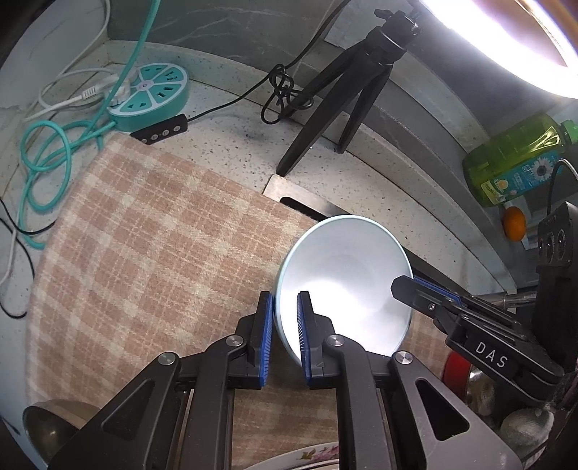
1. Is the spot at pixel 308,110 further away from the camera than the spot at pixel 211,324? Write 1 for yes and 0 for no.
1
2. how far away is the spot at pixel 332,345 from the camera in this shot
Around 0.07 metres.
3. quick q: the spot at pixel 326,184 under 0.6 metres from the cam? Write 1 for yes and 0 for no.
1
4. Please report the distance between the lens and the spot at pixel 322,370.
Around 0.07 metres.
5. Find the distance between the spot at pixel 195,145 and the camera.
Around 0.22 metres.
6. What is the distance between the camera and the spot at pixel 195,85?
Around 0.24 metres.
